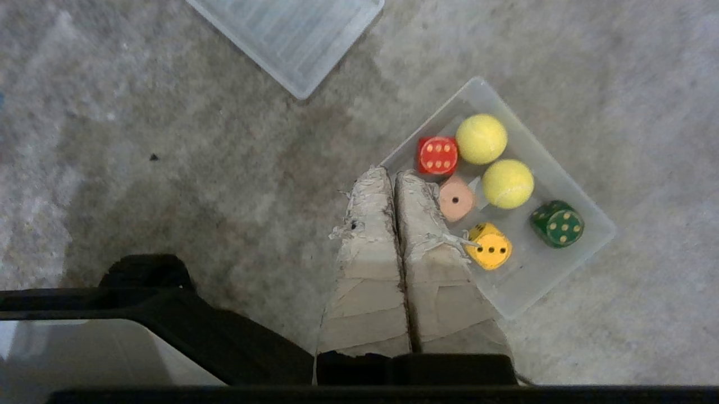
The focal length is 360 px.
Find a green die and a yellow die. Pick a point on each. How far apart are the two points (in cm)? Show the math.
Green die: pixel (555, 219), depth ≈ 46.1 cm
Yellow die: pixel (490, 254), depth ≈ 46.9 cm
Difference in the image plane ≈ 9.3 cm
Depth difference = 46.9 - 46.1 = 0.8 cm
Straight-line distance = sqrt(difference in the image plane^2 + depth difference^2) = sqrt(9.3^2 + 0.8^2) = 9.3 cm
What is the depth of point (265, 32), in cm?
50.7
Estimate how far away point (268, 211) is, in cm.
53.5
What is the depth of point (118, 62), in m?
0.525
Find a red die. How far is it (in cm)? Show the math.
Pixel: (438, 147)
Edges: (418, 155), (457, 155)
Size in pixels = 457 - 418 = 39 px
Physical size ≈ 4.9 cm
Distance from the camera = focal length * physical size / size in pixels = 360 * 4.9 / 39 = 45.2 cm
